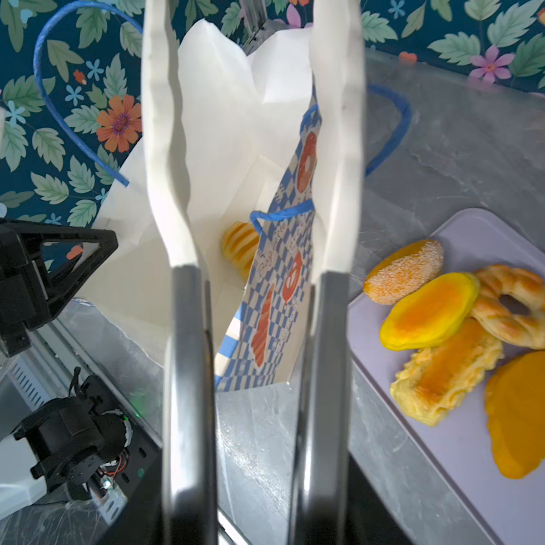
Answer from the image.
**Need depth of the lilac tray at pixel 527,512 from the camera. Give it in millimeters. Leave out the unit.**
332

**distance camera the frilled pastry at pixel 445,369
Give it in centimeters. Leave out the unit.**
35.5

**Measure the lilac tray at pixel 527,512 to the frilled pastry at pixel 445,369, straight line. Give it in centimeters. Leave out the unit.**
15.9

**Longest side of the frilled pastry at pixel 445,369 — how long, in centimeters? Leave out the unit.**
13.1

